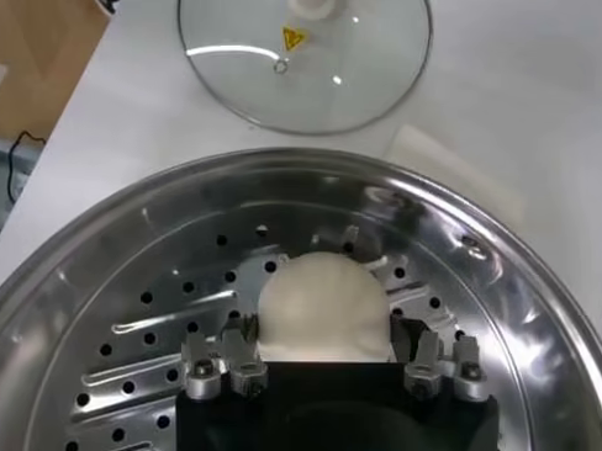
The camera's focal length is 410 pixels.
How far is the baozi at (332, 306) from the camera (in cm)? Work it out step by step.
Real size ≈ 7.6 cm
Endpoints: (258, 306), (389, 306)
Size in the image = 389 − 258 = 131 px
Distance from the camera = focal length × real size / size in the image = 410 × 7.6 / 131 = 23.8 cm
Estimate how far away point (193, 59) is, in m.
0.43
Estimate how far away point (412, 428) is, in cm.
13.0
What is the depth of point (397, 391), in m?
0.15
